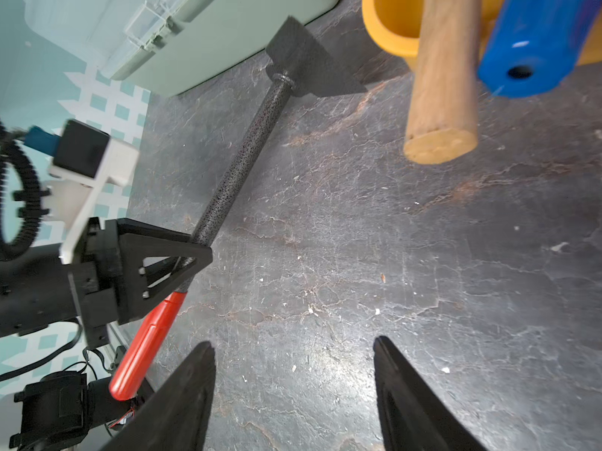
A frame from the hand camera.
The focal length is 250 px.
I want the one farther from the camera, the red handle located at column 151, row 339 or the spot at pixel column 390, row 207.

The red handle located at column 151, row 339 is further.

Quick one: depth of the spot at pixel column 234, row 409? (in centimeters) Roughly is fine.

29 centimeters or so.

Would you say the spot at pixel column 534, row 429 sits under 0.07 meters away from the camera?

No

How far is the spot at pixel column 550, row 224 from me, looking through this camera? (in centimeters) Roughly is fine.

The camera is 15 centimeters from the spot at pixel column 550, row 224.

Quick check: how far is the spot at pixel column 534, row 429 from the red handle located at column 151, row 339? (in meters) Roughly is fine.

I get 0.29 meters.

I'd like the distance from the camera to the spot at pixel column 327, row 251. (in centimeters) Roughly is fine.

That's 24 centimeters.

